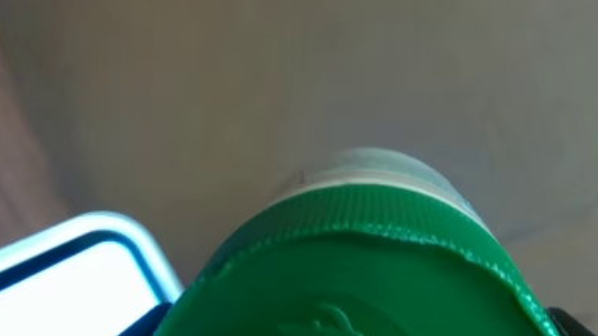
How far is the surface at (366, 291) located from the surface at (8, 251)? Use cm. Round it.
16 cm
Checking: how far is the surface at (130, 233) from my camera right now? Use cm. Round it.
22 cm
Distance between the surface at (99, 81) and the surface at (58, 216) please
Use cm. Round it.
9 cm
